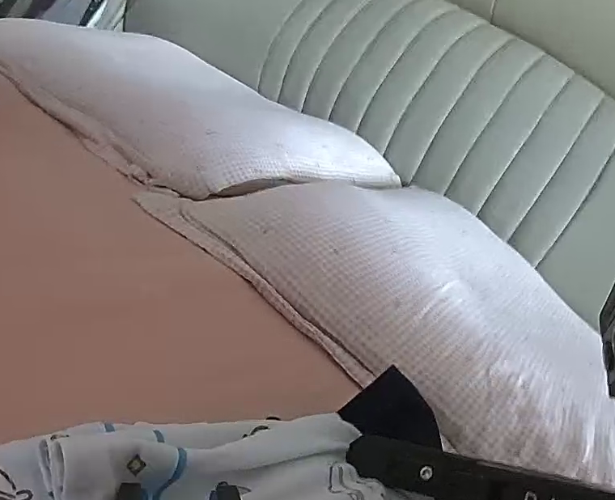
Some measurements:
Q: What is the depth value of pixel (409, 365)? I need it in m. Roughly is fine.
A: 0.30 m.
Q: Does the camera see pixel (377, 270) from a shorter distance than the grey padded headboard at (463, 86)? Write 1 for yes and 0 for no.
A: 1
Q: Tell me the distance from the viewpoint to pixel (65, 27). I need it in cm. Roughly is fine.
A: 69 cm.
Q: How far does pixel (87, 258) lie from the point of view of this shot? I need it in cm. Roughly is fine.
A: 25 cm.
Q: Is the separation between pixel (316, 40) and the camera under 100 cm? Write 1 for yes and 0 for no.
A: 1
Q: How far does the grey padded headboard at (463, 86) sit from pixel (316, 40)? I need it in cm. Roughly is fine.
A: 23 cm.
